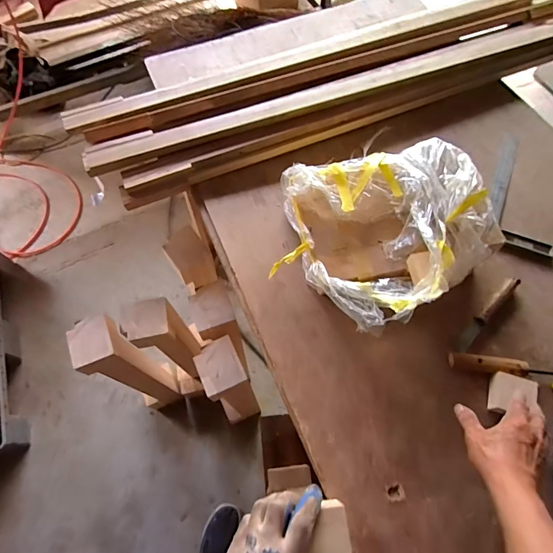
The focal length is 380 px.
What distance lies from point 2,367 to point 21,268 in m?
0.469

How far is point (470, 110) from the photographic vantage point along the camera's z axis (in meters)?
0.876

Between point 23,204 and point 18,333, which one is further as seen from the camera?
point 23,204

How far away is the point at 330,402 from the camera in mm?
621

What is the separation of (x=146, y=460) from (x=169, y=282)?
611 mm

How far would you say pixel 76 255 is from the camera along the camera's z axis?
1.552m

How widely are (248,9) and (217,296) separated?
1.782 m

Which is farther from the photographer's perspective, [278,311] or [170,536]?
[170,536]

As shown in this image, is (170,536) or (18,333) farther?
(18,333)

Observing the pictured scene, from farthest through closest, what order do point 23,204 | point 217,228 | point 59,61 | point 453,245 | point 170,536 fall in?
point 59,61
point 23,204
point 170,536
point 217,228
point 453,245

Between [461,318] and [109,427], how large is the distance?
1171 millimetres

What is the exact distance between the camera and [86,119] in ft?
2.720

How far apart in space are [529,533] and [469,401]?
0.800 ft

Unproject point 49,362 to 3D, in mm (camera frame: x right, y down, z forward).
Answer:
(-849, 323, 1389)

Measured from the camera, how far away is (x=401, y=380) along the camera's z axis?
0.627 meters

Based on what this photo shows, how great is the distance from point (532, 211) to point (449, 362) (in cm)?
37.9

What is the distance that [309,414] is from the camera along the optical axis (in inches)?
24.09

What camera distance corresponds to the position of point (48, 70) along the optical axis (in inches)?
72.59

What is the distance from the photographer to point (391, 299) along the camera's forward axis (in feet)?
2.031

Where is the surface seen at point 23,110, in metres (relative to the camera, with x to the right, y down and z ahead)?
(-1.177, -0.769, 1.733)

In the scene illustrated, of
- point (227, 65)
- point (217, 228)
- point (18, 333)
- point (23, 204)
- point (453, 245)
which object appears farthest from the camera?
point (23, 204)

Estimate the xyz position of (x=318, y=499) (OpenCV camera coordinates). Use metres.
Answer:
(0.050, 0.264, 0.443)

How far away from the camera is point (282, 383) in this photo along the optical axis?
2.085ft
